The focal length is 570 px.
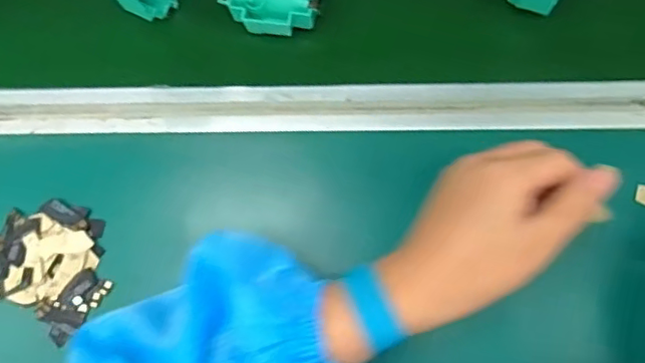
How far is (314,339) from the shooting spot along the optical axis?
0.992ft

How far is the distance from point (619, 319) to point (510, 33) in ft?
0.786

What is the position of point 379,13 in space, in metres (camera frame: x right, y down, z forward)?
(0.050, -0.146, 0.489)

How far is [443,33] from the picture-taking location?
1.574 ft

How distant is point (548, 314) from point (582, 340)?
0.100ft

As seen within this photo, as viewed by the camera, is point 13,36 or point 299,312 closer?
point 299,312

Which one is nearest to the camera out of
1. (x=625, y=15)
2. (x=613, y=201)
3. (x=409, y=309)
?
(x=409, y=309)

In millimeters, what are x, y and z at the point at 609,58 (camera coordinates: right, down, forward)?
(239, -102, 460)

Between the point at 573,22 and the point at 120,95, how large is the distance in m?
0.381

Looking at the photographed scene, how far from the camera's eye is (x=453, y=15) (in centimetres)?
47.3

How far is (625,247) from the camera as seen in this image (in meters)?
0.408

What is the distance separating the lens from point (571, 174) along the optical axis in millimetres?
311

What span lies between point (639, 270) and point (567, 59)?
0.182m

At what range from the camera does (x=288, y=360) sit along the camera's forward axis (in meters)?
0.295

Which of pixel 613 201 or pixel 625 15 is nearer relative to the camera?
pixel 613 201

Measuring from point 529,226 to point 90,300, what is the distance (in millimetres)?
310

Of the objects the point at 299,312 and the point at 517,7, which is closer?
the point at 299,312

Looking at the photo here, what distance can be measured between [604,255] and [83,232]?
386 mm

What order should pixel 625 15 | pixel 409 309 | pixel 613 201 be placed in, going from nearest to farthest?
pixel 409 309 → pixel 613 201 → pixel 625 15

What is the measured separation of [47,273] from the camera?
0.419 m

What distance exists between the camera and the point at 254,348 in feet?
0.975

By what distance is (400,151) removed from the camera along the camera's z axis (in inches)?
17.22

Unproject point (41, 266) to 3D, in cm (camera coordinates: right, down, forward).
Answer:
(-20.2, 6.1, 42.0)
